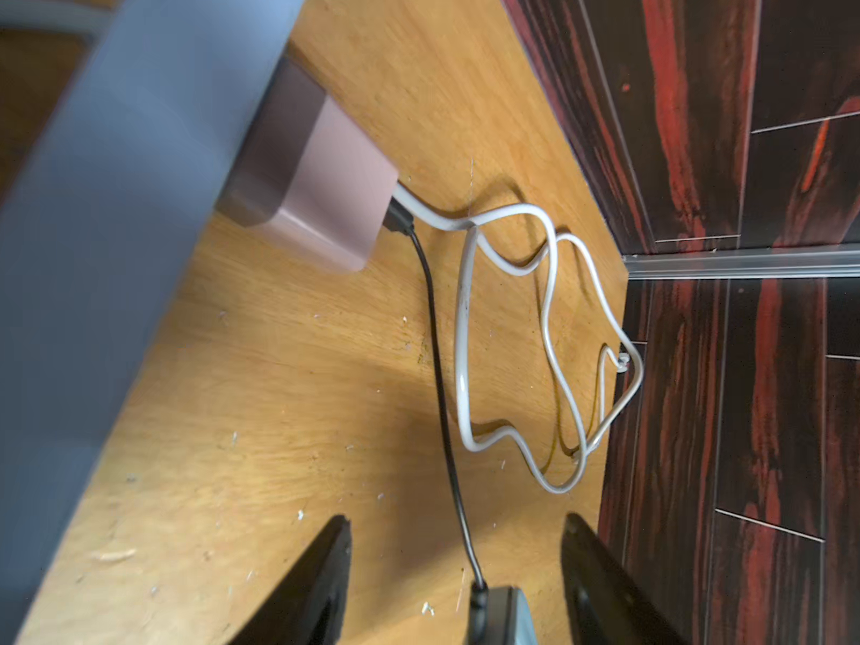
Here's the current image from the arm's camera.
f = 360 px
The breadth of the pink charger at (x=321, y=184) is about 47 millimetres.
